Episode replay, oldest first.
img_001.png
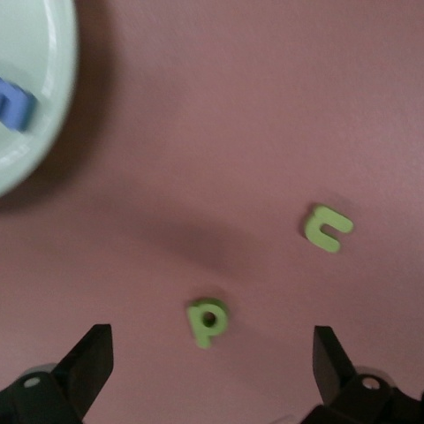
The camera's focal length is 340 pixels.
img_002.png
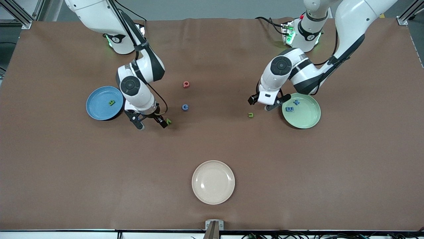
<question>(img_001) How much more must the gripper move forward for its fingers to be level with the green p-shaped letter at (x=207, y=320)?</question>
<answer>Something like 6.5 cm.</answer>
